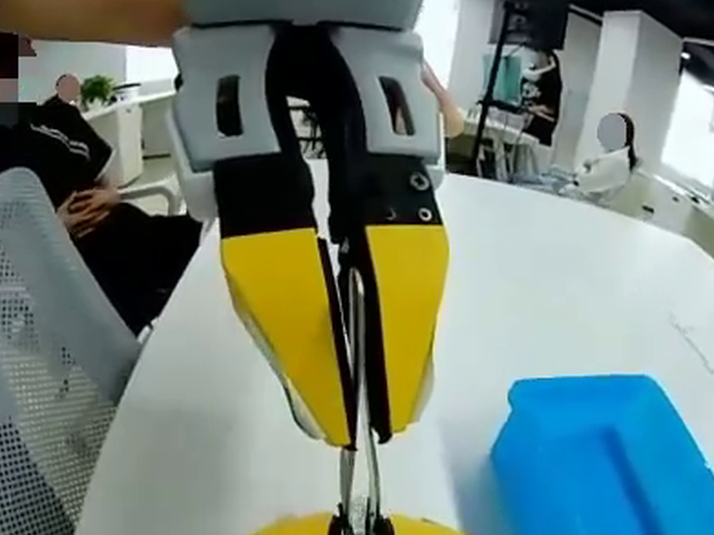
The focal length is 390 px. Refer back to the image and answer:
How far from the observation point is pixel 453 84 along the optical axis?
373.5cm

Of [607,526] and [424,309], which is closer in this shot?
[424,309]

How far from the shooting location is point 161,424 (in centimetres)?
19.1

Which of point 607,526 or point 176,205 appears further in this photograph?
point 176,205

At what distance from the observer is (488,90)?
1.697 m

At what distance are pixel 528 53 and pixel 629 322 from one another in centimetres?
175.7

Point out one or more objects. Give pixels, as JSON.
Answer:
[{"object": "tweezers", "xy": [358, 490]}]

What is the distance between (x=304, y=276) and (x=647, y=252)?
764mm

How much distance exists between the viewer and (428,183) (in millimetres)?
97

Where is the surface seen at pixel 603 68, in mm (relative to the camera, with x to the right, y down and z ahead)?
(2622, -2364, 3218)

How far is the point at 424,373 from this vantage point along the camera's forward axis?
0.266 ft

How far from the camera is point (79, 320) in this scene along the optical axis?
0.207 metres

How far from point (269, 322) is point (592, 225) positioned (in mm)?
749

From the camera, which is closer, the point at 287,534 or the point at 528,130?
the point at 287,534

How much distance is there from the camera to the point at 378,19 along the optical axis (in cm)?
11.6

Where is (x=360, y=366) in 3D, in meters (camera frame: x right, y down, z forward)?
(0.001, 0.022, 0.083)

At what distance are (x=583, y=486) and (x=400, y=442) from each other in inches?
4.67

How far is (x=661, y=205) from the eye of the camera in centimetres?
248.3
